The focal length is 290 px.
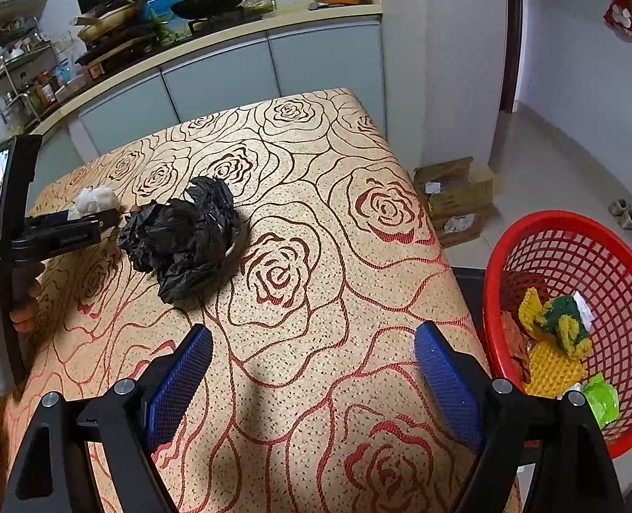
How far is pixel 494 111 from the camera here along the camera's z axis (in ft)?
2.535

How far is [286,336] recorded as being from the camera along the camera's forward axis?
161 millimetres

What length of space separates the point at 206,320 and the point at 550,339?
29.3 centimetres

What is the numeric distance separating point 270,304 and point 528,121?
7.636 ft

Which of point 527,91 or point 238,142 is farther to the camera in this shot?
point 527,91

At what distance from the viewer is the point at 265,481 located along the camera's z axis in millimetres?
110

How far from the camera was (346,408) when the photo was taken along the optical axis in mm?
131

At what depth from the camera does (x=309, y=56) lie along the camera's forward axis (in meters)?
0.800

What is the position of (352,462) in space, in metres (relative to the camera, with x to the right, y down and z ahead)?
(0.017, 0.098, 0.113)

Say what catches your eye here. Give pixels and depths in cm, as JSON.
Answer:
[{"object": "crumpled black plastic bag", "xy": [188, 243], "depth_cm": 15.7}, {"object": "tabletop", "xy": [316, 205], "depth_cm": 22.7}]

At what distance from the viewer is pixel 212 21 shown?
0.816 meters

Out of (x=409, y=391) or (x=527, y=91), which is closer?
(x=409, y=391)

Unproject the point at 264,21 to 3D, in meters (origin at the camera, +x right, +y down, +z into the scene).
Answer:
(-0.160, -0.727, 0.680)

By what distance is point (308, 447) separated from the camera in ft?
0.395

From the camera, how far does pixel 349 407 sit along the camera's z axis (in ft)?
0.431

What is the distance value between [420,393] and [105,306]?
0.235 meters

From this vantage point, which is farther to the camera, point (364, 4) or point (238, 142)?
point (364, 4)

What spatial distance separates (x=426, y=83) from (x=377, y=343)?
808 mm
